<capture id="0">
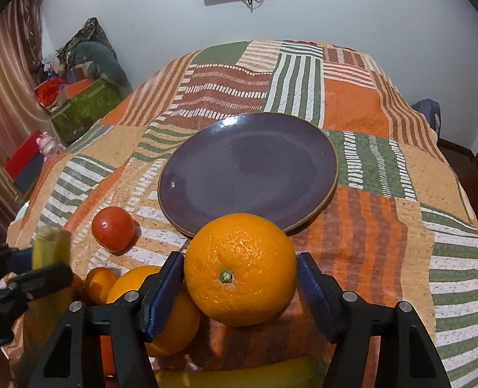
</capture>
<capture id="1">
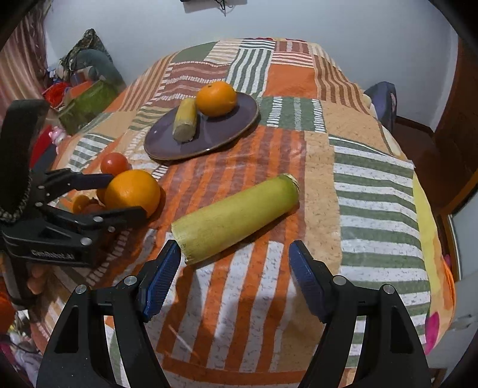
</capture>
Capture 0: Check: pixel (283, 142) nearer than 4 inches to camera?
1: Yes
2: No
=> 2: No
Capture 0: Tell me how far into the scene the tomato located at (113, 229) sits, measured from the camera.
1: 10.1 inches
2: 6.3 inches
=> 2: 6.3 inches
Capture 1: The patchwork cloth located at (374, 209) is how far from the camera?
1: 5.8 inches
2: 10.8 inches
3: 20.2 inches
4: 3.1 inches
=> 1: 5.8 inches
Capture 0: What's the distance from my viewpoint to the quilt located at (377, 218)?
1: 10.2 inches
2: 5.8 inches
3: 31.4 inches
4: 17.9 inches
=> 2: 5.8 inches
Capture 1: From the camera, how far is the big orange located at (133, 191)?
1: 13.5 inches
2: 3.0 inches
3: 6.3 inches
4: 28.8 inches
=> 3: 6.3 inches
